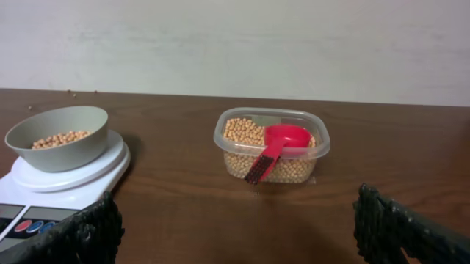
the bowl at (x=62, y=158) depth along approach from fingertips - 17.5 cm.
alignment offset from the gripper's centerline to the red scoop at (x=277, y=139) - Right: 5.7 cm, then down: 6.7 cm.
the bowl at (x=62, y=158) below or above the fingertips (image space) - Above.
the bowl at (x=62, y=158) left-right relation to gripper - Left.
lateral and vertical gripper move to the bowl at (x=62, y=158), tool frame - Left: 20.8 cm, then down: 7.9 cm.
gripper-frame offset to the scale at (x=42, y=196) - Left: 23.6 cm, then down: 12.5 cm, then forward: 15.8 cm.
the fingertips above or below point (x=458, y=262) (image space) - Above.
